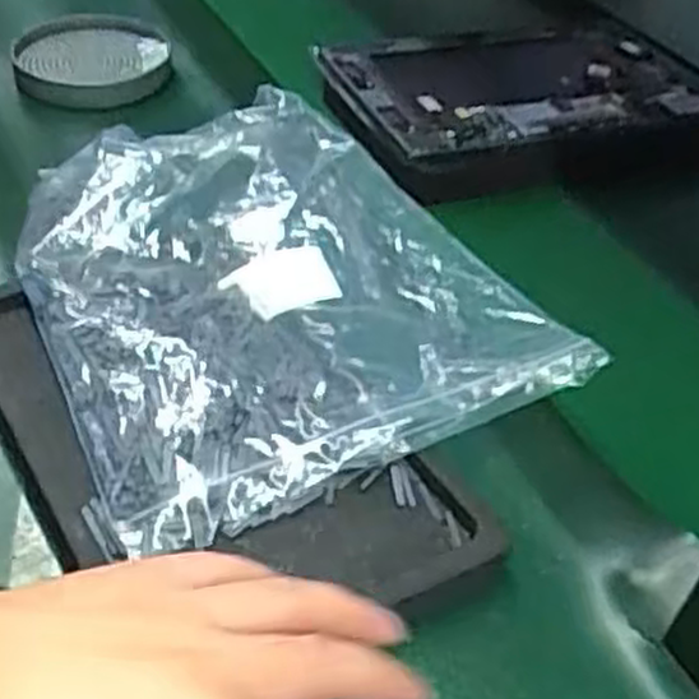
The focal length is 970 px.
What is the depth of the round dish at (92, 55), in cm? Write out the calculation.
Opposite edges: (11, 59), (171, 59)
Physical size ~ 11.8 cm
Apparent size = 171 - 11 = 160 px
Distance = focal length * physical size / apparent size = 970 * 11.8 / 160 = 71.5 cm
